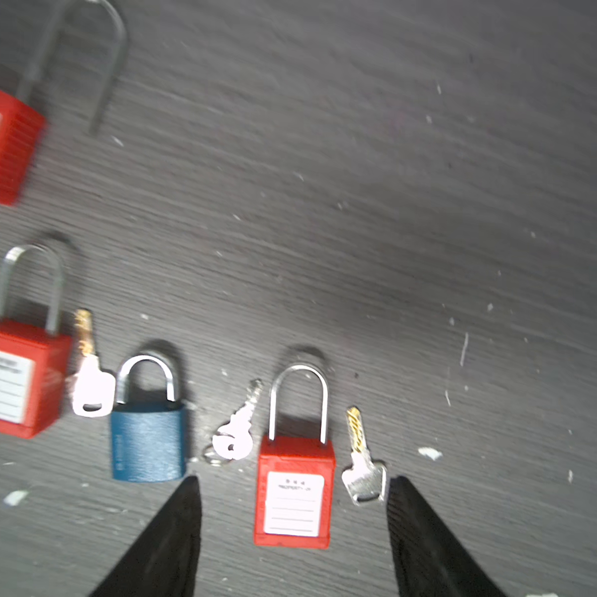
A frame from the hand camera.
Q1. If a tool must reach the small silver key at (364, 477) from the side facing the blue padlock at (148, 458), is that right or left, from the camera's view?
A1. left

Q2. If sunlight bounced off a mirror at the blue padlock at (148, 458) and landed on the small silver key at (364, 477), which way in the frame would the reflected light travel, left or right?
A2. right

